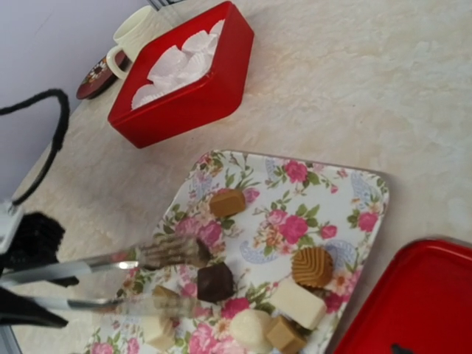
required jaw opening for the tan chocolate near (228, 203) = 2.2 centimeters.
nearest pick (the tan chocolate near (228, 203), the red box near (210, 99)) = The tan chocolate.
